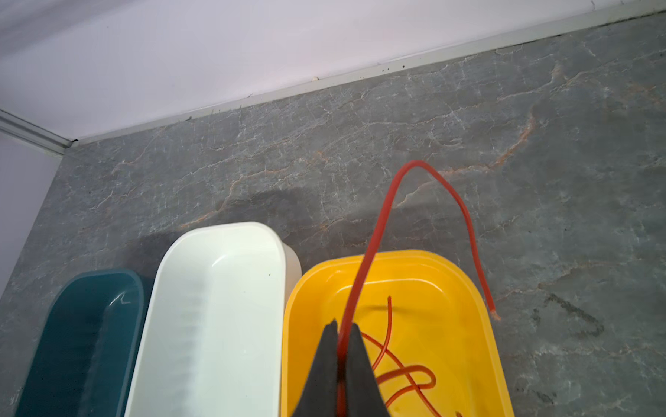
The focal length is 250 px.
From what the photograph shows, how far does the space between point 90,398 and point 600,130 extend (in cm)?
67.2

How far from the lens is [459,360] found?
8.93 inches

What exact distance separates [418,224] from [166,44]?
1.418 ft

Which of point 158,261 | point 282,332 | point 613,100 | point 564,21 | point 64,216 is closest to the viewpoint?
point 282,332

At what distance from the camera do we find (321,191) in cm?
32.8

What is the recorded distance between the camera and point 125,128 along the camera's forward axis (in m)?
0.53

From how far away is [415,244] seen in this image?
27.0 centimetres

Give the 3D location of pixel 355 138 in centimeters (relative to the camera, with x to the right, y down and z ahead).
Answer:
(3.1, -9.0, 33.6)

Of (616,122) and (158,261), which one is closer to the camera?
(616,122)

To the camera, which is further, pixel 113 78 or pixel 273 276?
pixel 113 78

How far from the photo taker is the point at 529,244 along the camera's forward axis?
23.8cm

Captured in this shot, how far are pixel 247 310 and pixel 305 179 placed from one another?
0.17 metres

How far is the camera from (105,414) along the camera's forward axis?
13.14 inches

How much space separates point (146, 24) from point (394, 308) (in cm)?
47.0

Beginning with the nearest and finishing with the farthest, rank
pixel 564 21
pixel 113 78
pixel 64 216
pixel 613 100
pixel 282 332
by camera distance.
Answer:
pixel 282 332, pixel 613 100, pixel 564 21, pixel 113 78, pixel 64 216

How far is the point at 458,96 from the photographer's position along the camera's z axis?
30.4 centimetres

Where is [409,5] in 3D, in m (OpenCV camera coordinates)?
(0.097, -0.240, 0.302)

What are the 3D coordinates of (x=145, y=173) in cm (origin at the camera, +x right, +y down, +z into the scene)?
(-34.1, -6.0, 46.1)

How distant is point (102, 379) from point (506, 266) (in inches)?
20.11

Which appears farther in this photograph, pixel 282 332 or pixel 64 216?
pixel 64 216

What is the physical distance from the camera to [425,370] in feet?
0.77

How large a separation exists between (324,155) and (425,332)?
0.23 metres

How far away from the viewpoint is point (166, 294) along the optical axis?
294 millimetres
